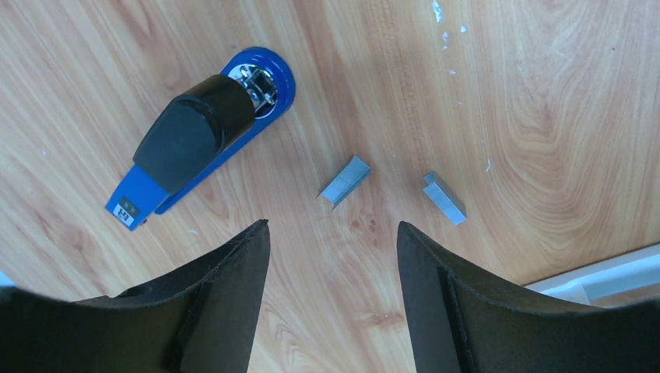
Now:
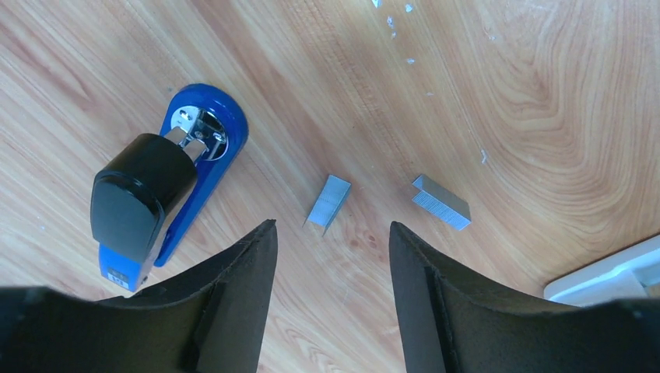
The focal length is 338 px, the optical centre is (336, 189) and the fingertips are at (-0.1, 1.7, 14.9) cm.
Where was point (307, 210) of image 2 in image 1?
[323, 185]
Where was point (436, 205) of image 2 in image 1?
[441, 199]
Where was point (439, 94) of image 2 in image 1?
[467, 105]
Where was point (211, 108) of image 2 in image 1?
[270, 70]
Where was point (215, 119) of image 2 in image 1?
[270, 81]
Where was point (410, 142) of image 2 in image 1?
[432, 141]
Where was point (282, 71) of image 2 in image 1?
[342, 55]
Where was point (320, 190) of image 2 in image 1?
[341, 169]
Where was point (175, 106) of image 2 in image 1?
[237, 62]
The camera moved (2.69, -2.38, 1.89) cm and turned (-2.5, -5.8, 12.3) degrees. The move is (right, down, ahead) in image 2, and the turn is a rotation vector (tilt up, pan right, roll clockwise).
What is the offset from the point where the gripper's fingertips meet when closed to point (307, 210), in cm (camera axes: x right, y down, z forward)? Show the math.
In image 1: (323, 185)
Lens distortion: small
With the camera's turn undone = (323, 185) rotated by (2.5, 5.8, -12.3) degrees = (355, 170)
Shift in x = 355 - 307 = 48 px
Pixels from centre = 355 - 336 = 19 px
Depth = (focal length * move right - pixels from centre * move ahead) / shift = (338 * 2.69 - 19 * 1.89) / 48 = (909.22 - 35.91) / 48 = 873.31 / 48 = 18.2 cm
Right of the camera = (x - centre x) * depth / focal length = (307 - 336) * 18.2 / 338 = -1.6 cm
Down from the camera = (y - centre y) * depth / focal length = (210 - 189) * 18.2 / 338 = 1.1 cm
Offset = (right, down, depth) - fingertips = (-1.6, 1.1, 18.2) - (-0.1, 1.7, 14.9) = (-1.5, -0.6, 3.3) cm
Would closing now pinch that exact spot? no
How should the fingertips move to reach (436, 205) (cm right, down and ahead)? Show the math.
In image 1: (441, 199)
Lens distortion: small
With the camera's turn undone = (441, 199) rotated by (2.5, 5.8, -12.3) degrees = (478, 157)
Shift in y = 157 - 205 = -48 px
Pixels from centre = 157 - 189 = -32 px
Depth = (focal length * move down - pixels from centre * move ahead) / shift = (338 * (-2.38) - (-32) * 1.89) / (-48) = (-804.44 - (-60.48)) / (-48) = -743.96 / (-48) = 15.5 cm
Right of the camera = (x - centre x) * depth / focal length = (436 - 336) * 15.5 / 338 = 4.6 cm
Down from the camera = (y - centre y) * depth / focal length = (205 - 189) * 15.5 / 338 = 0.7 cm
Offset = (right, down, depth) - fingertips = (4.6, 0.7, 15.5) - (-0.1, 1.7, 14.9) = (4.7, -1.0, 0.6) cm
Would closing now pinch that exact spot? maybe
